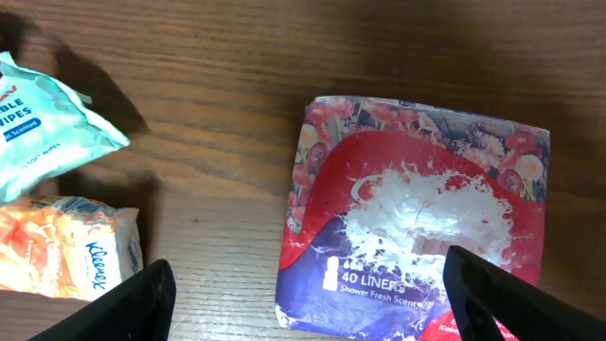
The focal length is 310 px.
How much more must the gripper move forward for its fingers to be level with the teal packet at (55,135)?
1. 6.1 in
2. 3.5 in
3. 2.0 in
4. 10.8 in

2. 3.5 in

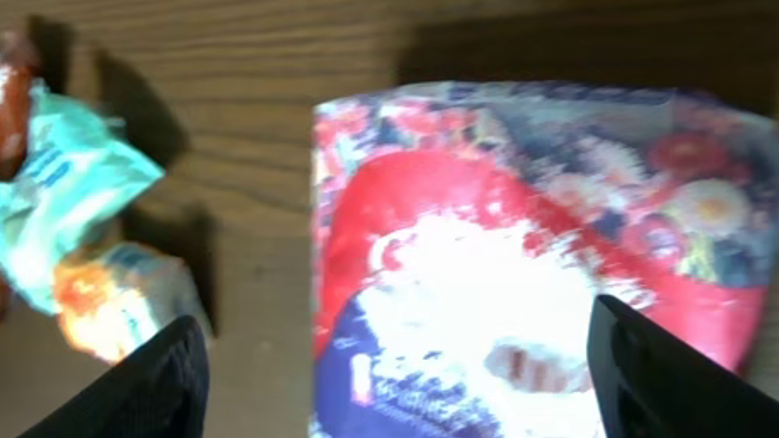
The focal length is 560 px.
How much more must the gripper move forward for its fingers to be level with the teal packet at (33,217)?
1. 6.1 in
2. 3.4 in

1. 6.1 in

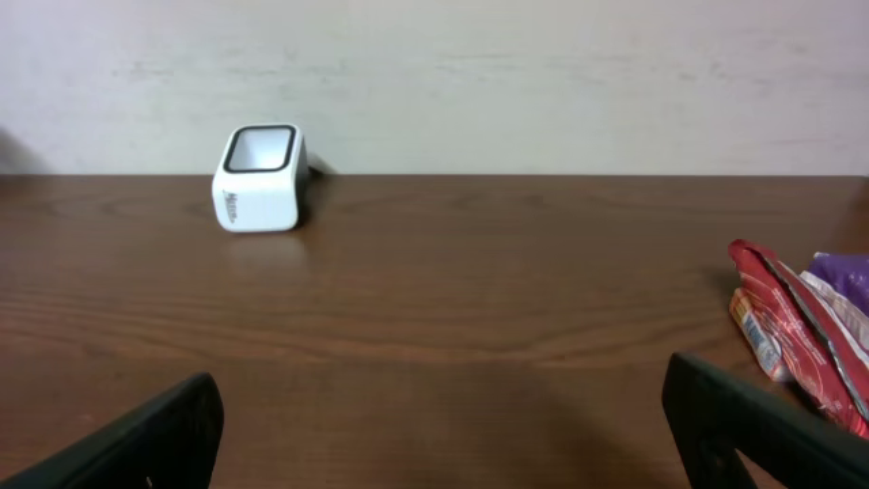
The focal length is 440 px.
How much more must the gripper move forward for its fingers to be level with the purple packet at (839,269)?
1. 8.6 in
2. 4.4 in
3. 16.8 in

1. 8.6 in

